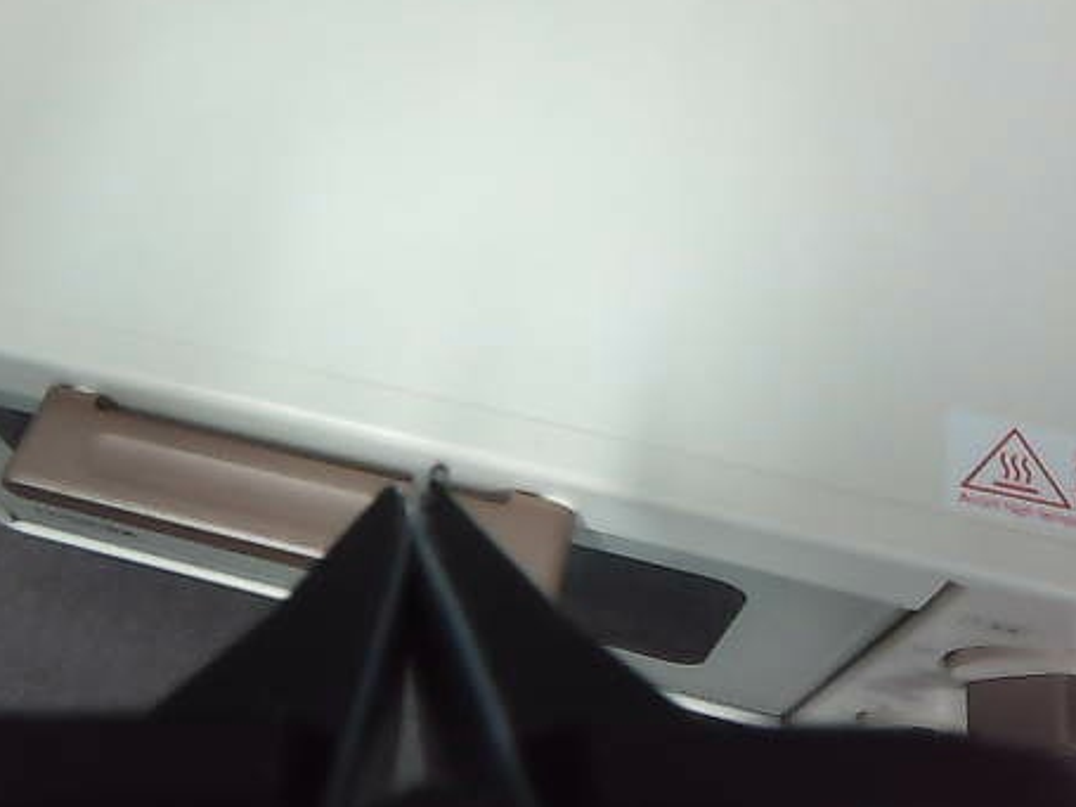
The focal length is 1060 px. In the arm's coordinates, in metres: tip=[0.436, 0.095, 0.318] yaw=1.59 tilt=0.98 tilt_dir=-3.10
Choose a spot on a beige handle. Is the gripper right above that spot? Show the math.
Beige handle: at (192, 486)
Where the gripper would land: (426, 707)
Error right in the picture ≈ -0.055 m
Error up in the picture ≈ 0.052 m
Picture right, in the arm's axes = (cos(yaw), sin(yaw)) = (cos(1.59), sin(1.59)) = (-0.019, 1.000)
Picture up, in the arm's axes = (-sin(yaw), cos(yaw)) = (-1.000, -0.019)
Move = error right × picture right + error up × picture up = -0.055 × (-0.019, 1.000) + 0.052 × (-1.000, -0.019) = (-0.051, -0.056) m
Target = tip + move = (0.436, 0.095) + (-0.051, -0.056) = (0.385, 0.039) m
Length of the move = √((-0.051)² + (-0.056)²) = 0.076 m
Lined up (within 0.02 m)? 0.076 ≥ 0.02, so no
